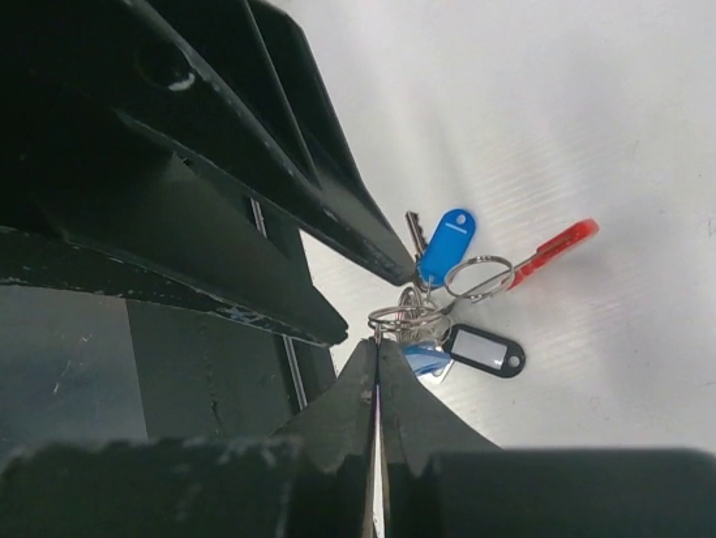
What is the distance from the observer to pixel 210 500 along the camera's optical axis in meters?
0.031

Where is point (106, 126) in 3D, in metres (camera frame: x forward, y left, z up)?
(0.117, 0.056, 0.032)

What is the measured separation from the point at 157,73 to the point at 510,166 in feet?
0.792

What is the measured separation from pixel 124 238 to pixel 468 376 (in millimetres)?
221

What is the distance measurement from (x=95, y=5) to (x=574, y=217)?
0.831ft

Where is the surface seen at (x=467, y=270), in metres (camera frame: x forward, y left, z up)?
(0.299, -0.065, -0.001)

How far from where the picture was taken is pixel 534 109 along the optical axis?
11.65 inches

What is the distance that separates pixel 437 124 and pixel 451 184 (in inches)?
1.62

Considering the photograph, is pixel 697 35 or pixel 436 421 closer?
pixel 436 421

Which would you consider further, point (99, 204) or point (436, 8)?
point (436, 8)

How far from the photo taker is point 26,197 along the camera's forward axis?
0.336 ft

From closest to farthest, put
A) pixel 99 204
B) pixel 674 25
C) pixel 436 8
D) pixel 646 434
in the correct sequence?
pixel 99 204 < pixel 646 434 < pixel 674 25 < pixel 436 8

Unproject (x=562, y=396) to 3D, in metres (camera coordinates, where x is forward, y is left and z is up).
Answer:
(0.265, -0.110, -0.068)

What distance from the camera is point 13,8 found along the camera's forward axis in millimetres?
76

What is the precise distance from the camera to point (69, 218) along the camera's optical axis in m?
0.107

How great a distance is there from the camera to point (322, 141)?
13.8 centimetres

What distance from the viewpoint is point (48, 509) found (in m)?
0.031

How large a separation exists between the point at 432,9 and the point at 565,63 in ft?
0.318

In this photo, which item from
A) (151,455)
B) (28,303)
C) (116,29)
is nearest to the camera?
(151,455)

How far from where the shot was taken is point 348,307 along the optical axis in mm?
330

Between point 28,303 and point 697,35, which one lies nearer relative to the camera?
point 697,35

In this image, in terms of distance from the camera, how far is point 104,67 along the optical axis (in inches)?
3.45

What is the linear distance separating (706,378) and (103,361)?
41.5 cm
